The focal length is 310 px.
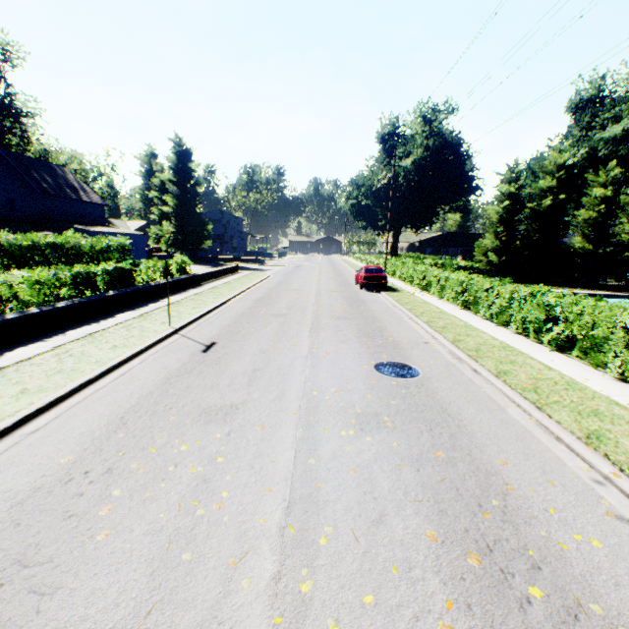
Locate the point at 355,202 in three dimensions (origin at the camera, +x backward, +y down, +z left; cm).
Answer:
(-5275, -1871, -684)

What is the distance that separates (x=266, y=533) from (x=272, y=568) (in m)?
0.38

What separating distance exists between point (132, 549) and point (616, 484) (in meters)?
5.97

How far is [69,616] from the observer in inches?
98.7

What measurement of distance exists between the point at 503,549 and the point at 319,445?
2.46 m

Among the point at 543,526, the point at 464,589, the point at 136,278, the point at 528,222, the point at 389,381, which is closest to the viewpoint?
the point at 464,589

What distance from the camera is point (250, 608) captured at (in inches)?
103

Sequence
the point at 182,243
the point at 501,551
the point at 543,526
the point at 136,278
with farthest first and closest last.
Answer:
1. the point at 182,243
2. the point at 136,278
3. the point at 543,526
4. the point at 501,551

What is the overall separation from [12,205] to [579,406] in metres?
41.2

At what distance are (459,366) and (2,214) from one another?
125 ft

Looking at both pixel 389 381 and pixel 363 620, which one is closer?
pixel 363 620

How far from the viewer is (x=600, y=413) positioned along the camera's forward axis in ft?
19.6

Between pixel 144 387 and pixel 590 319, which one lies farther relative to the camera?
pixel 590 319

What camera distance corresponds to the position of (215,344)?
9.29m

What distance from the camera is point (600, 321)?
809 cm

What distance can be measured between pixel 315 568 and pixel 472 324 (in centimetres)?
1189

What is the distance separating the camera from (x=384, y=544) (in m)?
3.23

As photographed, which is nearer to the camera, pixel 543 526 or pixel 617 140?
pixel 543 526

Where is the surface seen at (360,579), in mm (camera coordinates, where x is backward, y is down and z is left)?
(-2887, 2431, -419)

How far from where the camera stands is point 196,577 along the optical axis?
2.84m

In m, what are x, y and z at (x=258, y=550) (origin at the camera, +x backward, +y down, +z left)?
(-3.11, 2.34, 0.55)

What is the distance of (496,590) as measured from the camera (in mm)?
2848

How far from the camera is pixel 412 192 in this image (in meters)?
46.0
